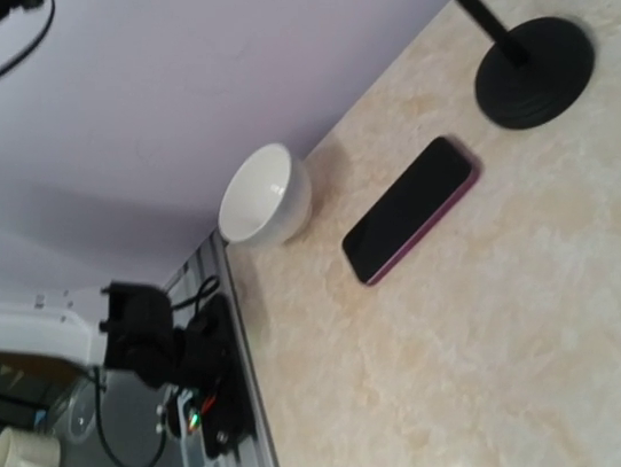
Identify whichever of pixel column 125, row 432 and pixel column 274, row 220 lies farther from the camera. Answer: pixel column 125, row 432
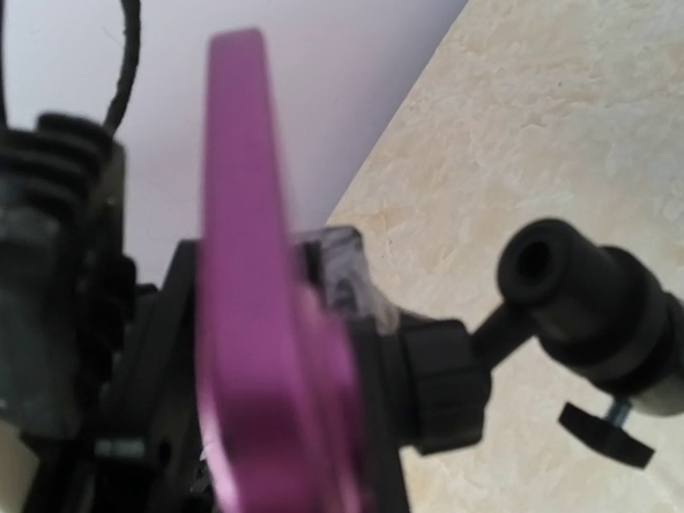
Identify whichever of pixel column 23, row 16 and pixel column 30, row 272 lies farther from the camera. Answer: pixel column 23, row 16
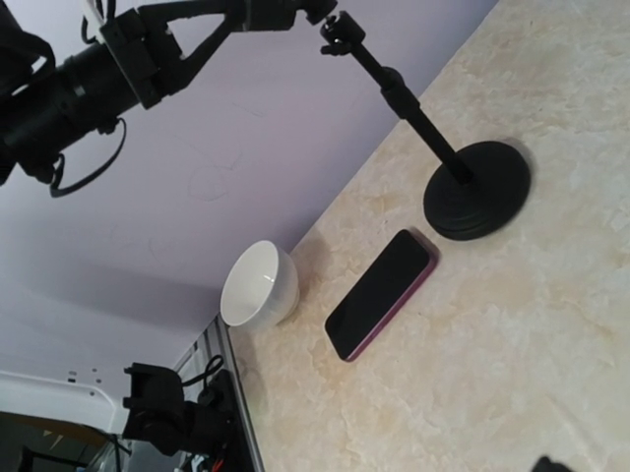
Identify whichever of pixel column 38, row 196 and pixel column 605, row 33 lies farther from the camera. Answer: pixel column 38, row 196
